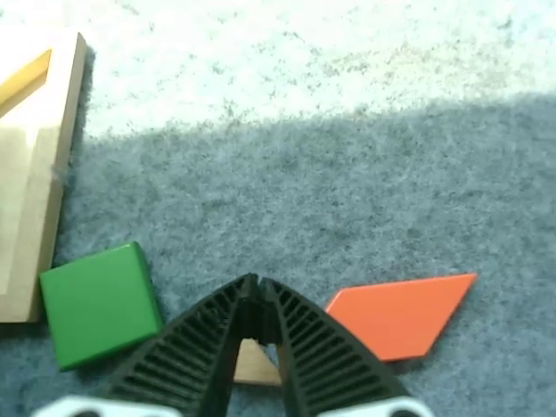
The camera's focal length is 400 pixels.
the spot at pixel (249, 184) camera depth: 6.3 in.
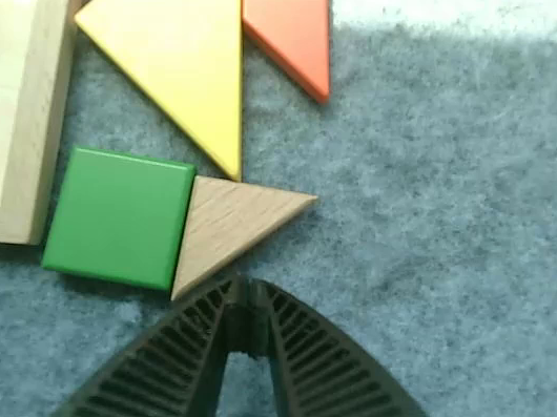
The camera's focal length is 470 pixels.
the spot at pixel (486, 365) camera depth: 5.3 in.
